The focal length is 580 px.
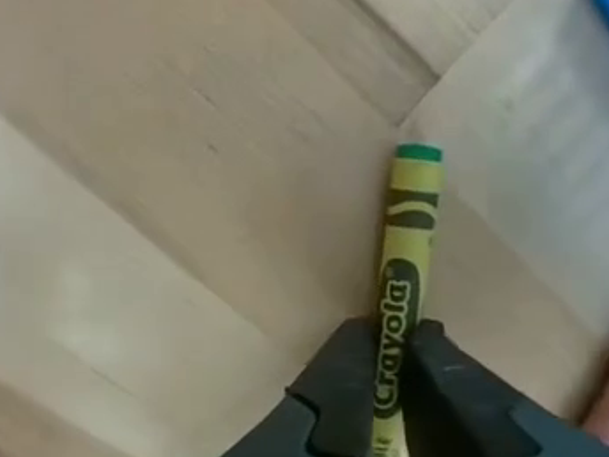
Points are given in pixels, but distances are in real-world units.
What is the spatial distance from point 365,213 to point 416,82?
0.082ft

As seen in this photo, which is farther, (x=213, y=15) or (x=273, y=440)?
(x=213, y=15)

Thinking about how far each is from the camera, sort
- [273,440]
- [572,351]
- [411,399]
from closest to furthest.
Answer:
1. [273,440]
2. [411,399]
3. [572,351]

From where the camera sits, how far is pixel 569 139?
0.108 metres

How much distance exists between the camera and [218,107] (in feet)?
0.322

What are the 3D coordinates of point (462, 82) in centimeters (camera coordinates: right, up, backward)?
(2.9, 2.6, -10.4)

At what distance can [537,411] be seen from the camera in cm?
6.9

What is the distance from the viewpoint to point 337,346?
3.59 inches

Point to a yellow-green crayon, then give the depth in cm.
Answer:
(399, 241), 10.0 cm

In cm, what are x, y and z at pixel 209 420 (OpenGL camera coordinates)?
(-1.7, -3.5, -10.3)

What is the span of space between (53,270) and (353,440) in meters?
0.060

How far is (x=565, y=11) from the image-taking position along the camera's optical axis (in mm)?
106

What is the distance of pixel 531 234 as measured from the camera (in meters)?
0.109

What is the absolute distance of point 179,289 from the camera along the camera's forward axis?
10.0 centimetres

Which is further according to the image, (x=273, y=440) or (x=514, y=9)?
(x=514, y=9)

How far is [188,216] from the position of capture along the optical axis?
0.099 metres

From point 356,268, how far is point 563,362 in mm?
49

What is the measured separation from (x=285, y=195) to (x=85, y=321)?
4.0 centimetres
